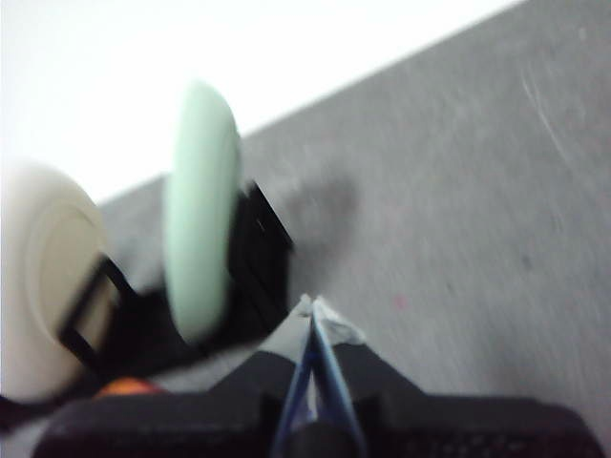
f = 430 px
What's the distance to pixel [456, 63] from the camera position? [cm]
61.7cm
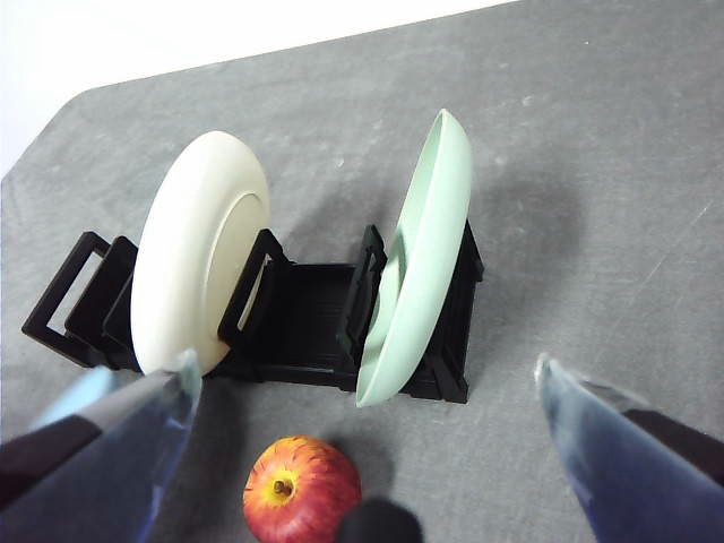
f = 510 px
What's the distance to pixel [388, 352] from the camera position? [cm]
26.3cm
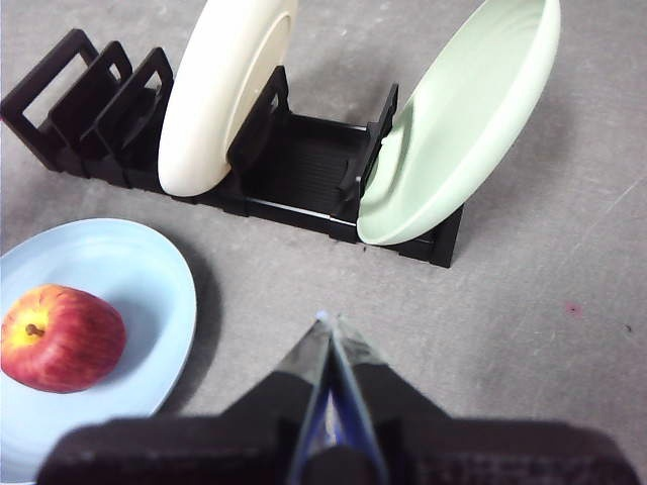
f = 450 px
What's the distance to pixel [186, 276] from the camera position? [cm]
35.5cm
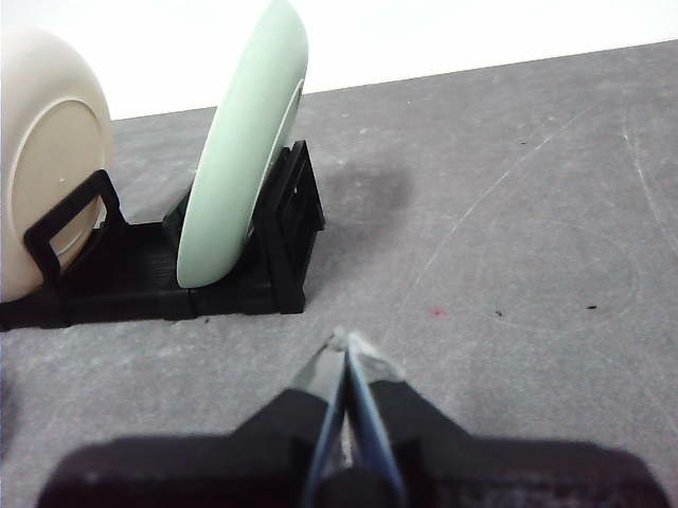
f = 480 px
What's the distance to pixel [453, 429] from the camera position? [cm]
8.3cm
